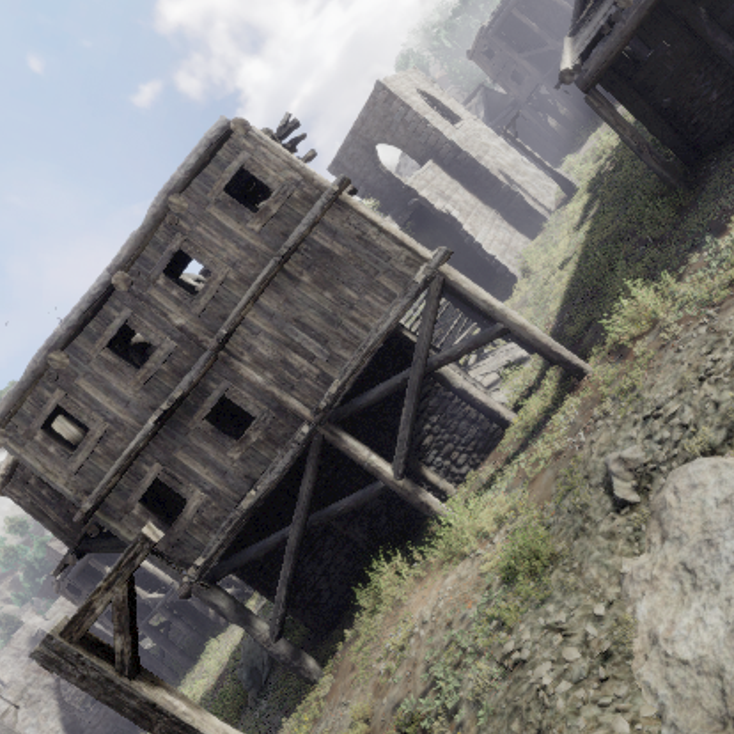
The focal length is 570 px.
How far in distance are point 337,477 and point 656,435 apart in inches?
359

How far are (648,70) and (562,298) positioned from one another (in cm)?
738

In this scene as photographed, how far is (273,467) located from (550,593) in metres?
7.27

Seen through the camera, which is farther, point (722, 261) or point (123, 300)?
point (123, 300)

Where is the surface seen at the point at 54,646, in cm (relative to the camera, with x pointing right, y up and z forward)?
(-288, -258, 602)

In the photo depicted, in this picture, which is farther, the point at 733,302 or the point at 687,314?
the point at 687,314

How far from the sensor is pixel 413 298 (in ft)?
43.2

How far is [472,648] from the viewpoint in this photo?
8.84m

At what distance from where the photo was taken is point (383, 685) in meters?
10.8

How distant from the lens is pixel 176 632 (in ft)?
155

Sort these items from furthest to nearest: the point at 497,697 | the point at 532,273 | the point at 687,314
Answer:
the point at 532,273 → the point at 687,314 → the point at 497,697

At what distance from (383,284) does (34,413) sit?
8.40 m

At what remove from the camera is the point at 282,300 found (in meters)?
13.4

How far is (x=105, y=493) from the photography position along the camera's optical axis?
14000mm

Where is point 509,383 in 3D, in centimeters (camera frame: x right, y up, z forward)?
(450, -48, 1740)

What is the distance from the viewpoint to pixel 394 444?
1573 centimetres

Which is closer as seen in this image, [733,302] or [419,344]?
[733,302]

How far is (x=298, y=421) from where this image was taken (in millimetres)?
13679

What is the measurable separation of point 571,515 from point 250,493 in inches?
284

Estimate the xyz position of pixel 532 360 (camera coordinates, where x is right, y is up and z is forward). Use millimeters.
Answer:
(5126, 226, 16969)

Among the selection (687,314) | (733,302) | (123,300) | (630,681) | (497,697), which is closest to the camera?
(630,681)

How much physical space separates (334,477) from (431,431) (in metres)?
2.92

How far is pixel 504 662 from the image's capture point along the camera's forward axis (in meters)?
7.78
